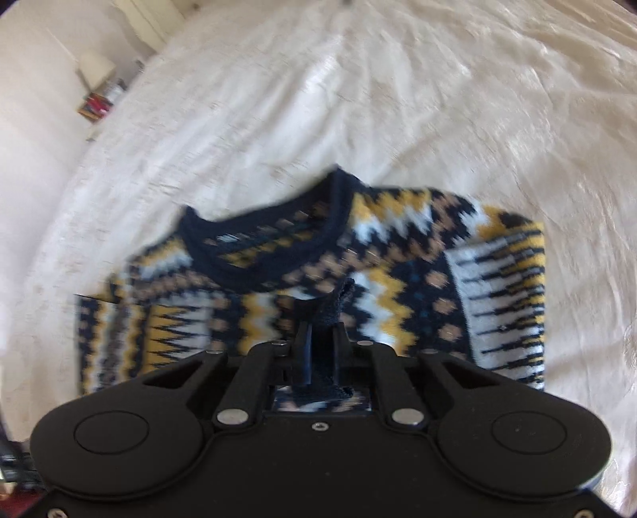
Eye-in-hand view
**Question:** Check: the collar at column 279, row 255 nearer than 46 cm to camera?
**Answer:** Yes

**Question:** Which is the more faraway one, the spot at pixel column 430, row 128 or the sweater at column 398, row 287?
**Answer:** spot at pixel column 430, row 128

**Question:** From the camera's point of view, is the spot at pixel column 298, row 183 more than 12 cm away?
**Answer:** Yes

